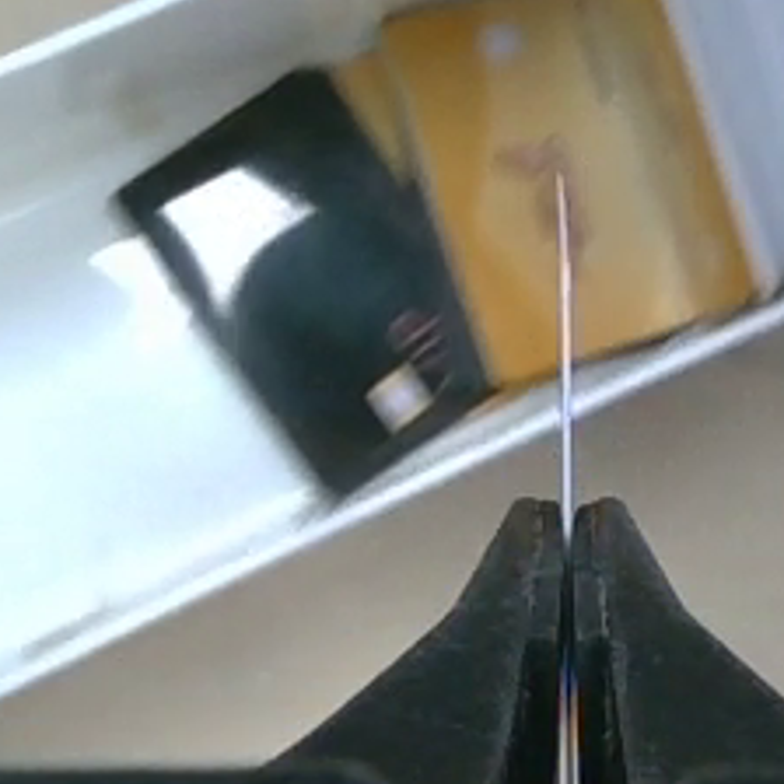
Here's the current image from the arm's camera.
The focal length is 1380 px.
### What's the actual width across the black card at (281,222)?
Around 5.5 cm across.

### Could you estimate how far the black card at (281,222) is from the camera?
Close to 31.1 cm.

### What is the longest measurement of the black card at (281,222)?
I'd say 8.4 cm.

